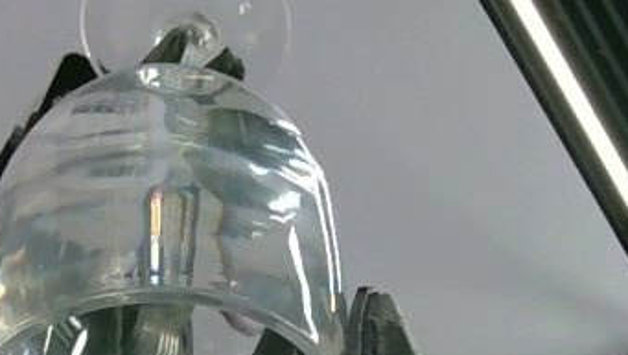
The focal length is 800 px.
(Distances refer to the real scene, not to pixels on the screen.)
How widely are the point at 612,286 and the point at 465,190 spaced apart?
222mm

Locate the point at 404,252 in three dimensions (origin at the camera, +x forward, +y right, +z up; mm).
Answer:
(910, 104, -87)

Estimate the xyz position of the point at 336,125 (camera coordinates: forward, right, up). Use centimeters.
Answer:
(89.9, 2.6, 5.7)

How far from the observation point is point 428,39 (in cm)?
91.3

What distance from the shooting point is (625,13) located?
2621 mm

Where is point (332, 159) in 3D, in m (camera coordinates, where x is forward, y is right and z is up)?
(0.898, 0.022, 0.020)

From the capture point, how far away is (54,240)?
5.41 inches

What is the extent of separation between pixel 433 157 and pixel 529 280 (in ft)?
0.62

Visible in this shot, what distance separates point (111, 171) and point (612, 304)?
0.91m

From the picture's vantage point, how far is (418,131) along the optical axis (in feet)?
2.99

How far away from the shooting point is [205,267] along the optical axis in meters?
0.13

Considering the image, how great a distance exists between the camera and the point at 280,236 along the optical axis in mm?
139

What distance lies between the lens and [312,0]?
35.22 inches

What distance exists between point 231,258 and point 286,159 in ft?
0.10

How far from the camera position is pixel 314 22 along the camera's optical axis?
895mm

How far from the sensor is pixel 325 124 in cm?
89.7

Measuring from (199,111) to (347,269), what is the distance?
0.76 metres
